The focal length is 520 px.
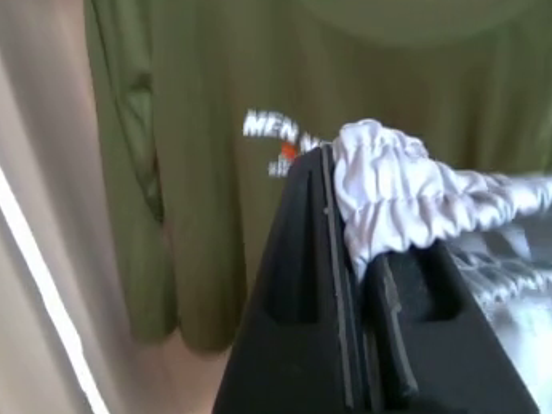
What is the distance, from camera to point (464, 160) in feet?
1.415

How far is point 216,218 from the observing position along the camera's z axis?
0.596 meters

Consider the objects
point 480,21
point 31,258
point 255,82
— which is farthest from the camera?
point 31,258

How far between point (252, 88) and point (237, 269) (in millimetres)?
250

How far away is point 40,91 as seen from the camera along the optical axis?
1.751ft

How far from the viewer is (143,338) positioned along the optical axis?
2.449 ft

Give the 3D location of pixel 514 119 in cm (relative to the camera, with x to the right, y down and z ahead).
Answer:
(18.3, -6.8, 39.0)

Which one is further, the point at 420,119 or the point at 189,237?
the point at 189,237

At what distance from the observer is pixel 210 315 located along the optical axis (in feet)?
2.291

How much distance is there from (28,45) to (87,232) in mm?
230

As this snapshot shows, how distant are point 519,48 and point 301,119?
0.635 ft

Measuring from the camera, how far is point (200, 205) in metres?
0.589

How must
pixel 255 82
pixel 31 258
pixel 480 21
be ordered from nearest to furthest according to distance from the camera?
pixel 480 21, pixel 255 82, pixel 31 258

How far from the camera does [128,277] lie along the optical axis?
0.682m

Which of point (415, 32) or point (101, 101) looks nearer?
point (415, 32)

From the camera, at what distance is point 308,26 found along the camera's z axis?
42.3 centimetres

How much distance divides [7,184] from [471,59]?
0.463m

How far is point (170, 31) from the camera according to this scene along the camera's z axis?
477mm

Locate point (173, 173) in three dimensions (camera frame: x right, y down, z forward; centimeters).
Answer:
(-11.1, -3.8, 57.6)

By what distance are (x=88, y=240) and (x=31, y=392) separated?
0.266 meters

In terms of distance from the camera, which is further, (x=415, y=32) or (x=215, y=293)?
(x=215, y=293)

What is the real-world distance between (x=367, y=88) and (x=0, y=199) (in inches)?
15.52

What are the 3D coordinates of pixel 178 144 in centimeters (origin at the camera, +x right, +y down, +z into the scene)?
(-10.1, -6.6, 55.0)
